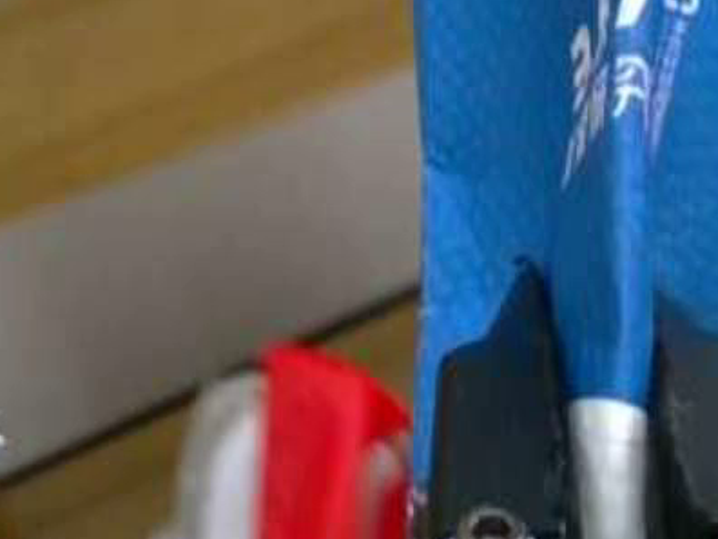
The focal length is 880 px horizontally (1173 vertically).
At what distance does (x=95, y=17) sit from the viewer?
20.12 inches

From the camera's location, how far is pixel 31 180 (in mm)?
520

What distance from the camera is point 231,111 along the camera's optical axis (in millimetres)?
532

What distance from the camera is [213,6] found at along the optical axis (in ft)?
1.71

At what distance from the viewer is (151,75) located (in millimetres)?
522

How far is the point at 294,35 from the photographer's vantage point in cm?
53.2

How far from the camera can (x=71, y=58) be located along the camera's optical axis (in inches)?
20.17

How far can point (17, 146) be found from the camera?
1.691 ft

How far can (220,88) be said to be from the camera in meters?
0.53

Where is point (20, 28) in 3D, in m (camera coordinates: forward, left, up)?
(0.506, 0.175, 0.095)
